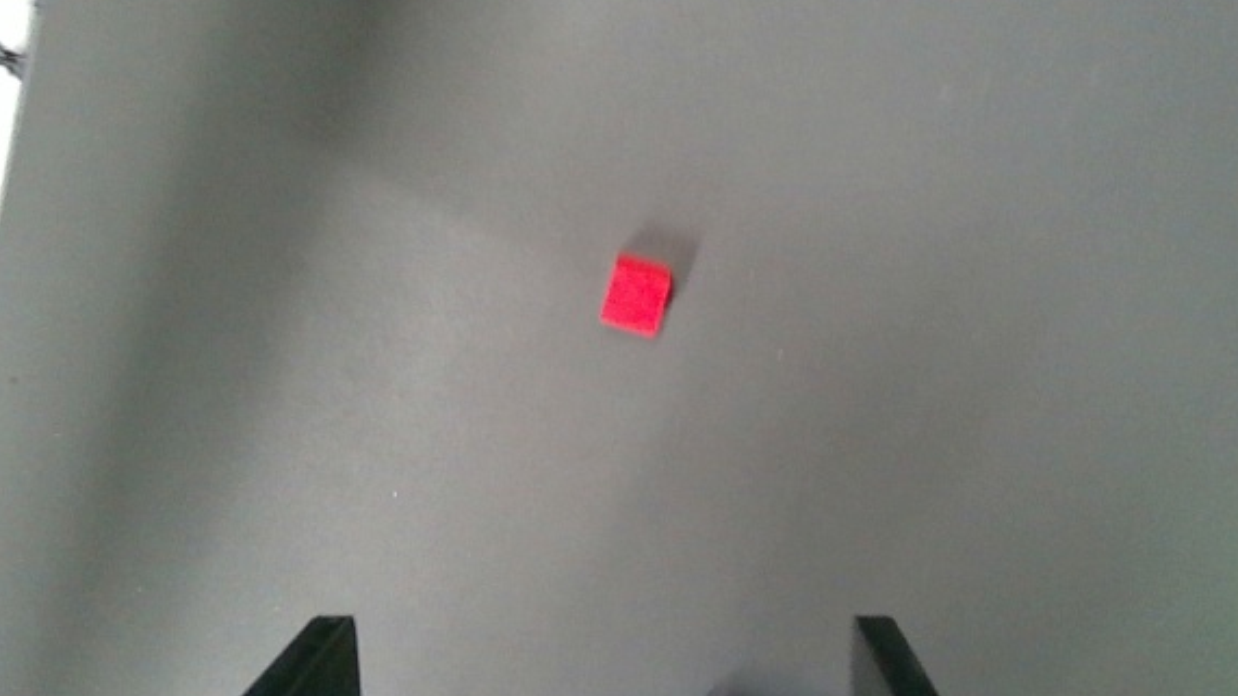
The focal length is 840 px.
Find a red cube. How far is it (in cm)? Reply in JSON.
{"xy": [640, 285], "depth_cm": 50.5}
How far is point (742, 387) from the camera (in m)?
0.57
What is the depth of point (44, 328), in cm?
57.1
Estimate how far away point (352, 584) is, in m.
0.64
